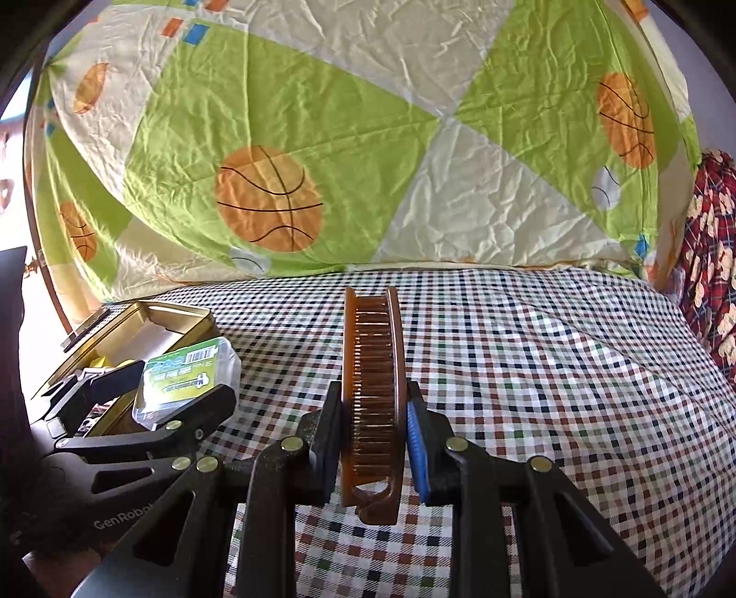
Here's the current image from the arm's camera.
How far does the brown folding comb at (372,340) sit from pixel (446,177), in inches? ~10.9 in
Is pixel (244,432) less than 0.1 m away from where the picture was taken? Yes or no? no
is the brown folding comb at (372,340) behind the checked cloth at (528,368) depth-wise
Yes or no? no
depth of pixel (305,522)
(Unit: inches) ~4.9 in
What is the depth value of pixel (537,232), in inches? ~12.7 in
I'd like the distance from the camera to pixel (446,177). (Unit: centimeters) ~30.4 cm
